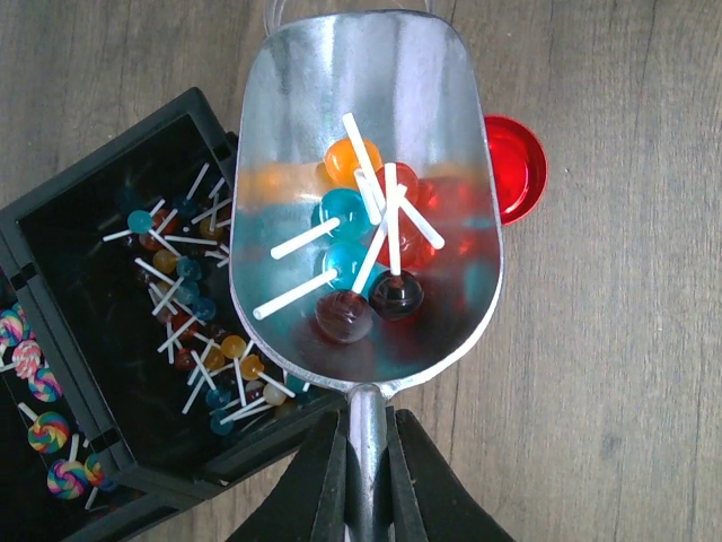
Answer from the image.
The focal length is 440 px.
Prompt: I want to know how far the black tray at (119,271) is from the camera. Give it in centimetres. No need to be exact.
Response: Roughly 27 centimetres.

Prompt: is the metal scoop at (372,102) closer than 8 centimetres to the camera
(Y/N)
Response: N

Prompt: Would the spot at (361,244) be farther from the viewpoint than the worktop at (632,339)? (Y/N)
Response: N

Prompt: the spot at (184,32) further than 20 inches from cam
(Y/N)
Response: N

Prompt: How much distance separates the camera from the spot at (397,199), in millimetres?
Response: Estimated at 111 millimetres.

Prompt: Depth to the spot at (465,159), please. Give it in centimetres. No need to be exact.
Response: Around 11 centimetres.

